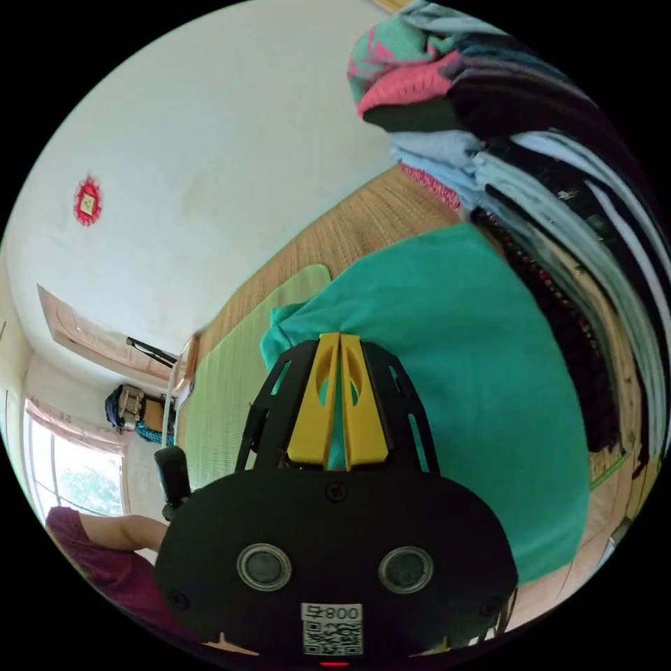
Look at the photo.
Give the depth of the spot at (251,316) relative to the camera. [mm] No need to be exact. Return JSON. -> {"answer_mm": 924}
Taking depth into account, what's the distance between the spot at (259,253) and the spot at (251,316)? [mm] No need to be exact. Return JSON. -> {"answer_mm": 391}
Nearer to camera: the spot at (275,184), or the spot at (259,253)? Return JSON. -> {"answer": "spot at (275,184)"}
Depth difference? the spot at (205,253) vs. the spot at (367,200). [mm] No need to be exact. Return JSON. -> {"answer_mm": 244}
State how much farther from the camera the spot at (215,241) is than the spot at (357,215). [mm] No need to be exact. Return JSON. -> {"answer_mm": 203}
